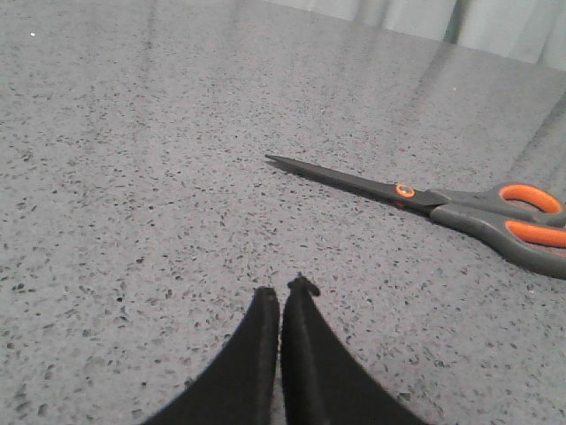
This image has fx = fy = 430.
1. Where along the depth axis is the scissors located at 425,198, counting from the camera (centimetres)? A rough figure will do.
About 25 cm.
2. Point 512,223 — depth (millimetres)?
About 244 mm.
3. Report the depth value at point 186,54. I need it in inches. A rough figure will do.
About 14 in.
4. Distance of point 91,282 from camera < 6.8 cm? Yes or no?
No.
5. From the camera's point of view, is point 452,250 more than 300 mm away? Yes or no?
No.
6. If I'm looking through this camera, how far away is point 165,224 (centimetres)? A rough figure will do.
About 19 cm.
